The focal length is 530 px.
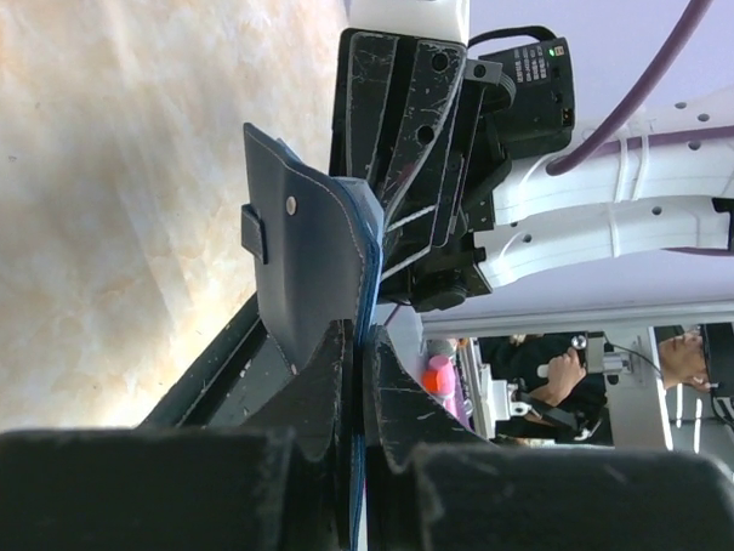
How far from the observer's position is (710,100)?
35.9cm

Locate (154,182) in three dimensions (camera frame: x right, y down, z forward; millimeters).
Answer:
(-116, -51, 282)

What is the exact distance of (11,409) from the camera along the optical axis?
192 mm

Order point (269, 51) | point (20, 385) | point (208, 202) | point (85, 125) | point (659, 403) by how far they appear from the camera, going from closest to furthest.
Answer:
1. point (20, 385)
2. point (85, 125)
3. point (208, 202)
4. point (269, 51)
5. point (659, 403)

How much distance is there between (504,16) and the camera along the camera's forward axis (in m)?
0.68

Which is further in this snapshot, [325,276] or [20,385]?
[20,385]

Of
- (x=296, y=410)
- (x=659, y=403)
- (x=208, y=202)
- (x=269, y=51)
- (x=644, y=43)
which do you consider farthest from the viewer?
(x=659, y=403)

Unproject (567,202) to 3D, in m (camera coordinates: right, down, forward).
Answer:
(0.148, -0.054, 0.389)

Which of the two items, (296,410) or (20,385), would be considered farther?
(20,385)

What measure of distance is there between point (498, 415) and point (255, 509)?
1598 millimetres

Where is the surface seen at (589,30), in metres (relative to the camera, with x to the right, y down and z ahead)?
(0.283, -0.312, 0.665)

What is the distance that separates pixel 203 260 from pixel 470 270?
24.5 cm

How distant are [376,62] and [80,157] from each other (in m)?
0.14

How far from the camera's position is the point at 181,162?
1.005 ft

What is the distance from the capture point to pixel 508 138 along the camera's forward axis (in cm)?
33.0

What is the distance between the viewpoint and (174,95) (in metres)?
0.30

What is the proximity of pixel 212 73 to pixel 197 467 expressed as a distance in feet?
1.19

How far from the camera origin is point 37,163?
0.21m

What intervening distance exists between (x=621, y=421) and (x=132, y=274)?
1093mm

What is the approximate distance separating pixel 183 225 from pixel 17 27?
0.13m

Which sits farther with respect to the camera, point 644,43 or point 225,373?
point 644,43

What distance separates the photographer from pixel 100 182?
0.801 feet

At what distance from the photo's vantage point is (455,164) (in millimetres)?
266
